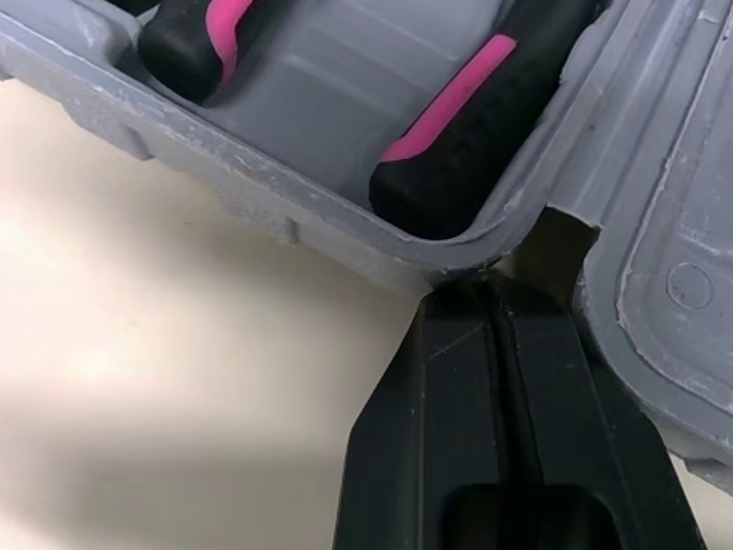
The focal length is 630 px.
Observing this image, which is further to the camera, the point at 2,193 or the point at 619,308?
the point at 2,193

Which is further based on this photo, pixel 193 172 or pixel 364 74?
pixel 364 74

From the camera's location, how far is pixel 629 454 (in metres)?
0.059

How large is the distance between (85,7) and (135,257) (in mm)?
37

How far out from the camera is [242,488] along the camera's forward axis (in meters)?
0.092

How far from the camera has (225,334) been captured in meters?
0.099

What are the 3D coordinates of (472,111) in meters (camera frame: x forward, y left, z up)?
(0.089, -0.015, 0.024)

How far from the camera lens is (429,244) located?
77mm

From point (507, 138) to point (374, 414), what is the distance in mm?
47

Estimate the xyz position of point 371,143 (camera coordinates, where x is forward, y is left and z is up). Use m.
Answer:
(0.102, -0.001, 0.021)

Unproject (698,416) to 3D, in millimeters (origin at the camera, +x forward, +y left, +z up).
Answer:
(73, -40, -17)

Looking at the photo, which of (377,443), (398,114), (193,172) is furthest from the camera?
(398,114)

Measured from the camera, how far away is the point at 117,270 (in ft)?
0.333

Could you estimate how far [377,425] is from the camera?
65 millimetres

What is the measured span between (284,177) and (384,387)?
0.090 ft

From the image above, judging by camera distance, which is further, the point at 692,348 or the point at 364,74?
the point at 364,74

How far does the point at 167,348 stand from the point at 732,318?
8.3cm

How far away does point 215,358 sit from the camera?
98mm

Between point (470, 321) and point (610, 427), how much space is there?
0.019 m

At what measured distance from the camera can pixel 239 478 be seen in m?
0.093

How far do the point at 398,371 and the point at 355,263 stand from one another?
0.017 m

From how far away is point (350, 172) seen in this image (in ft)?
0.324

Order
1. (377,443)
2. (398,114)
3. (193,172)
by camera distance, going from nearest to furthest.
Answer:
(377,443), (193,172), (398,114)
